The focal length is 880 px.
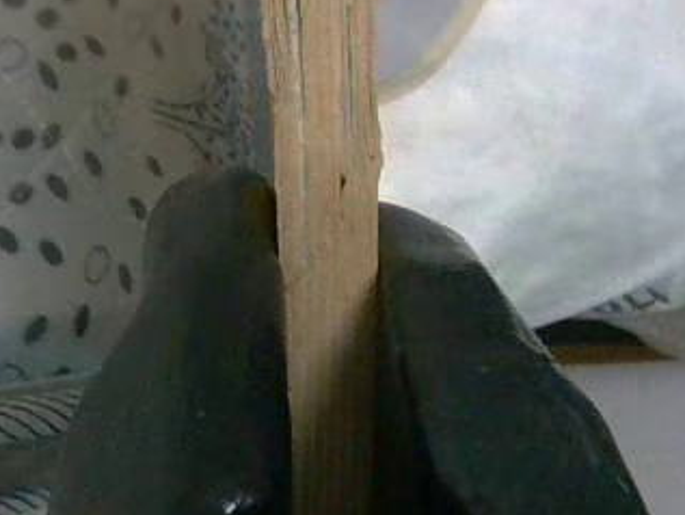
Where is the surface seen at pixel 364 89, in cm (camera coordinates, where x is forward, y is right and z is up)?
(8.0, 0.2, 1.5)

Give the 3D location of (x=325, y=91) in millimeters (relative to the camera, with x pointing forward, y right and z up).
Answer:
(79, -2, 15)

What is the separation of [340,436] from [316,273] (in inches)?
0.54

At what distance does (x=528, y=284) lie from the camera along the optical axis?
312mm

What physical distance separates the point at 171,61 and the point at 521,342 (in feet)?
0.671

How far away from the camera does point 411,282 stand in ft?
0.246

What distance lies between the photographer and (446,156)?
0.293m

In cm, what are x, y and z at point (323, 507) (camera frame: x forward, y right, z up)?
(7.7, -0.2, -2.1)

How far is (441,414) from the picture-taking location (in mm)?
64

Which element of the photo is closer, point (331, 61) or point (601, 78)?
point (331, 61)

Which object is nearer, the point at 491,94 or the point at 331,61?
the point at 331,61

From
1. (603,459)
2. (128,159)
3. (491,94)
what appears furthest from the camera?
(491,94)

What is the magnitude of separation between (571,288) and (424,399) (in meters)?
0.265

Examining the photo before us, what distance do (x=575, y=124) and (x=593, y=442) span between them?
247 millimetres

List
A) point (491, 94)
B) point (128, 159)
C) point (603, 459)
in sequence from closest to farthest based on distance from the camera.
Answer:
point (603, 459)
point (128, 159)
point (491, 94)

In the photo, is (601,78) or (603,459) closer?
(603,459)

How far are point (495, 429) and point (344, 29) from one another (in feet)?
0.128

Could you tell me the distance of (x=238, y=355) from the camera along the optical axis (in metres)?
0.064

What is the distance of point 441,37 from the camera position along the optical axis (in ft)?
0.966

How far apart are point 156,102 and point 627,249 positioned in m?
0.176

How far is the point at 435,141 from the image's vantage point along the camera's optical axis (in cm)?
29.3

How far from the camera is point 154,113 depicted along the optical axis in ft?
0.802

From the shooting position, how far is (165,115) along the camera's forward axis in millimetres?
248
